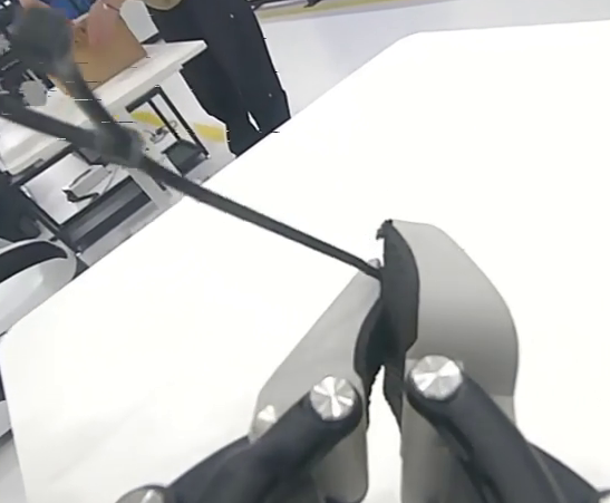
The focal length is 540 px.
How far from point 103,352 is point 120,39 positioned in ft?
4.399

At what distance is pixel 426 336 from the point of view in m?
0.096

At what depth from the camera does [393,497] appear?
0.693ft

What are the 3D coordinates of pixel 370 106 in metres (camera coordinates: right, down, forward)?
(0.077, -0.152, 0.531)

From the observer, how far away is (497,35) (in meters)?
0.513

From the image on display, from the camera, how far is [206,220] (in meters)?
0.511

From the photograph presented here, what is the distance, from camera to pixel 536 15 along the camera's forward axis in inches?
76.72

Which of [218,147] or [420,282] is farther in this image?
[218,147]

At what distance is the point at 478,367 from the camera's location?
0.089 m

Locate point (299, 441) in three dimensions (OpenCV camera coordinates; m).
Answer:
(0.000, 0.030, 0.079)

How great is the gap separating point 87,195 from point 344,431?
2507 millimetres

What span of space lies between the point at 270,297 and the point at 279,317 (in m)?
0.025

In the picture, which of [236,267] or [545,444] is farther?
[236,267]

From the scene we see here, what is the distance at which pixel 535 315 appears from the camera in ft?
0.792

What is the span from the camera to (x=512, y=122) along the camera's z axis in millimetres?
378

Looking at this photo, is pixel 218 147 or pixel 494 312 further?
pixel 218 147

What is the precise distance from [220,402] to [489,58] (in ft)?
1.322
